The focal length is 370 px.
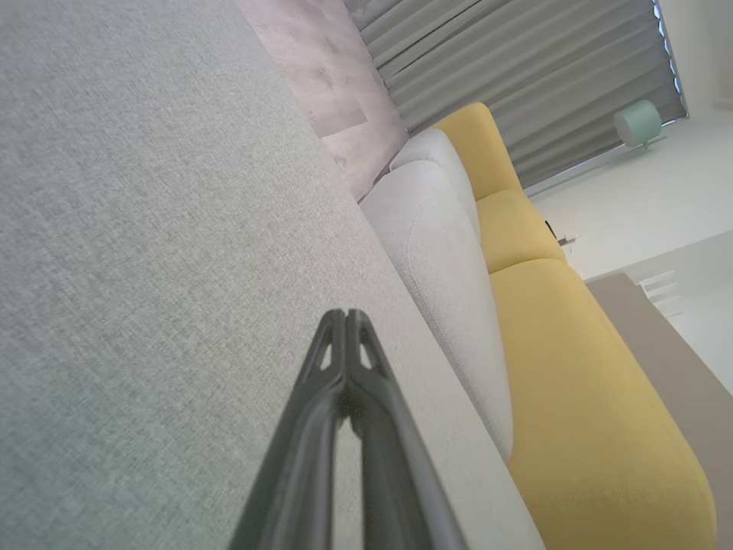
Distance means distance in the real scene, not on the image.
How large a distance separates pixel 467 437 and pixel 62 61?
0.429 m

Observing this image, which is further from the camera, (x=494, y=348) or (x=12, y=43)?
(x=494, y=348)

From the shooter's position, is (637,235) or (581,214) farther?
(581,214)

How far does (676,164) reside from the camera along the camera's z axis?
2.466 metres

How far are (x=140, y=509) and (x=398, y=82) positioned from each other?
3.693 meters

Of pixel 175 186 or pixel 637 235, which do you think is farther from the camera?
pixel 637 235

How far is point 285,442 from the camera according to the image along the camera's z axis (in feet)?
0.205

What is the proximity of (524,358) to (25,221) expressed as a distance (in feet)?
3.952

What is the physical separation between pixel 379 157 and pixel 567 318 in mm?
1374

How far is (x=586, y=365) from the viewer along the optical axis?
1.007m

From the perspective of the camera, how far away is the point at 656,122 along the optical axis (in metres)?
2.686

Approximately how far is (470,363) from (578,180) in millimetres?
2903

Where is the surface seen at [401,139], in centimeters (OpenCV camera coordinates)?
(27.2, -107.9, 304.3)

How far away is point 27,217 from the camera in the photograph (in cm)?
11.5

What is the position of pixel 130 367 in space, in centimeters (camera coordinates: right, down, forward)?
(-8.4, 3.3, 12.5)

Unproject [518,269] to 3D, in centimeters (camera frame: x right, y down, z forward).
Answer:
(65.1, -2.3, 164.5)

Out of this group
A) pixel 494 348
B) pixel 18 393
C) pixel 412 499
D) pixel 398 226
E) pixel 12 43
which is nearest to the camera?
pixel 412 499

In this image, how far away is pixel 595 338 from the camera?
1.098m

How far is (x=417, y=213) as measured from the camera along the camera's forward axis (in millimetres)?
878

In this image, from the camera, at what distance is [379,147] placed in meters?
2.274

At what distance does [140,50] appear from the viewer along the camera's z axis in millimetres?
194

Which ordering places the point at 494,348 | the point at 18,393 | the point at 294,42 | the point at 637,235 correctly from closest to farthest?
the point at 18,393 < the point at 494,348 < the point at 294,42 < the point at 637,235

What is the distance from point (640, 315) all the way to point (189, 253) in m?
1.792
